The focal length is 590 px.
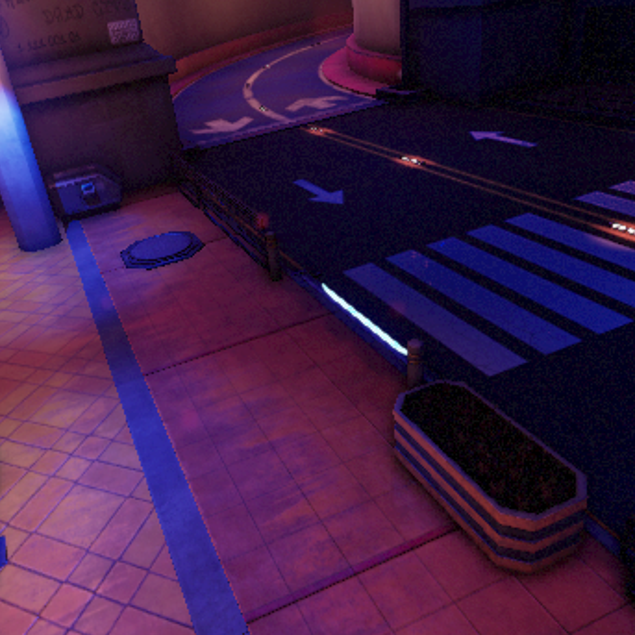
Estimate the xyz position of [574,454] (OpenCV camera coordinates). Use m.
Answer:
(3.14, 1.71, 8.07)

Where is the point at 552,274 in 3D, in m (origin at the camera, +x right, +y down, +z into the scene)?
(4.38, -0.83, 12.16)

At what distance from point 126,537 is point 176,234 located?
32.0 feet

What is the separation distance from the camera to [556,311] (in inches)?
433

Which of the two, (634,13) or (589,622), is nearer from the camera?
(589,622)

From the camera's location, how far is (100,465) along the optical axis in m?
8.09

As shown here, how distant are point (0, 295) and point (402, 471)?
10643mm

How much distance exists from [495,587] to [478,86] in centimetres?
2220

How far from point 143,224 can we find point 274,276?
19.8 feet

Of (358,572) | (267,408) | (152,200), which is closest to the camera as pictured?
(358,572)

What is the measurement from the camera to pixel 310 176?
19.3 metres

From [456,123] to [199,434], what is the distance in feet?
59.9

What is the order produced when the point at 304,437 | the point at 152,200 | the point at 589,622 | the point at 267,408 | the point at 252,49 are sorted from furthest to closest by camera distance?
the point at 252,49 > the point at 152,200 > the point at 267,408 > the point at 304,437 > the point at 589,622

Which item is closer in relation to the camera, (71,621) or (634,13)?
(71,621)

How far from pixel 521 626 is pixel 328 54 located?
45760 mm

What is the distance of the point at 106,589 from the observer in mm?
6387

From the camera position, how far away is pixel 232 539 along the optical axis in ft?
22.7

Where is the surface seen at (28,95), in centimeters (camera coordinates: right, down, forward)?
(-879, -674, 1670)

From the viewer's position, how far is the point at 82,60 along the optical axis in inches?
689

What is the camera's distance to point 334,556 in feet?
21.9

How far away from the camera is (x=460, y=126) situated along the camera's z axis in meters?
22.4

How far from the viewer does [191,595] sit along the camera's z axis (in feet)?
20.6
